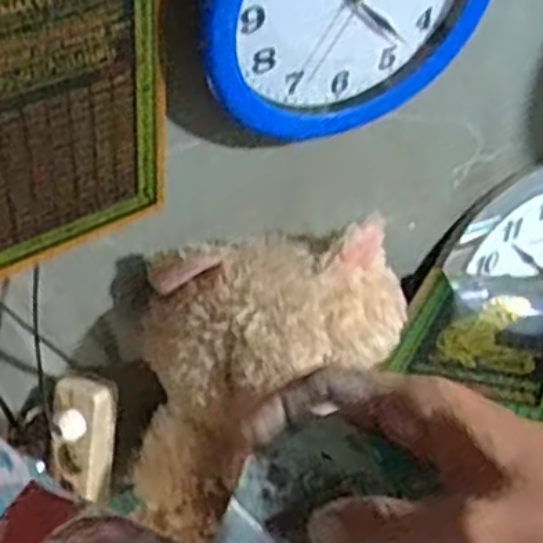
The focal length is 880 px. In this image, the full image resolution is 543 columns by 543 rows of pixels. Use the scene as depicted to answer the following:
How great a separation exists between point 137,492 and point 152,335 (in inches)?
9.59

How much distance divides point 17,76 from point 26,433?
1.512 ft

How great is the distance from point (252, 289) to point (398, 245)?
0.330 m

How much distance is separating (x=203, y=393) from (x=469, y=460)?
557 millimetres

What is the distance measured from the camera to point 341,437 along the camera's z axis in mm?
356

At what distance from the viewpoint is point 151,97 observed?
0.742m

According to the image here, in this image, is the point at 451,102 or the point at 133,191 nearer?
the point at 133,191

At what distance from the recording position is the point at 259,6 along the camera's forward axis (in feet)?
2.328

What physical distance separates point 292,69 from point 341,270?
0.199m

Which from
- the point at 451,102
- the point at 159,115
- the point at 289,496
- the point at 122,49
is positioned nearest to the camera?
the point at 289,496

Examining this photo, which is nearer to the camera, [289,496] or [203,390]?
[289,496]

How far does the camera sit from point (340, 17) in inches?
29.99

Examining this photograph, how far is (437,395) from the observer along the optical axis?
344 millimetres

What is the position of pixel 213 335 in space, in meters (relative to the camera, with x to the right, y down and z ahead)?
(-0.056, 0.061, 0.851)

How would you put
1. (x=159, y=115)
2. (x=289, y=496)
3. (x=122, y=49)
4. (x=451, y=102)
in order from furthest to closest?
1. (x=451, y=102)
2. (x=159, y=115)
3. (x=122, y=49)
4. (x=289, y=496)

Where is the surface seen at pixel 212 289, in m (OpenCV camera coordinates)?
(-0.057, 0.017, 0.845)

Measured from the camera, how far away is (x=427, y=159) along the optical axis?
3.475 feet

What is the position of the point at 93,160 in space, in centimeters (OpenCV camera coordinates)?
(-15.4, -9.6, 75.4)

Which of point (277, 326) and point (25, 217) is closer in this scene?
point (25, 217)

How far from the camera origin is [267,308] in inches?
32.86

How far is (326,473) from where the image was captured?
35.7 centimetres

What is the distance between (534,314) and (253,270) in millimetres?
370

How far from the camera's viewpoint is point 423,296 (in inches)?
44.07
